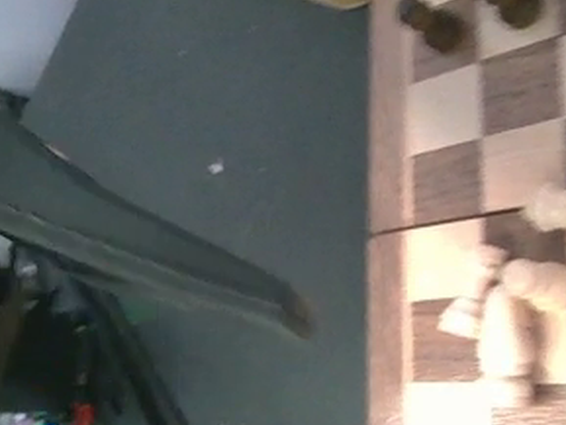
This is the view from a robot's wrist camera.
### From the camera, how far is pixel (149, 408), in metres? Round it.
About 0.41 metres.

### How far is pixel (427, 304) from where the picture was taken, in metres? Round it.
Around 0.28 metres.

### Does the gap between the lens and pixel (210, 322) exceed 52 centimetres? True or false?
False

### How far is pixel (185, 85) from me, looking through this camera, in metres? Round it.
0.46 metres or so.

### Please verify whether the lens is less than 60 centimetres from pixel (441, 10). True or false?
True

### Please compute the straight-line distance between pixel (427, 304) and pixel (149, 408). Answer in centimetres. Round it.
Roughly 20 centimetres in a straight line.

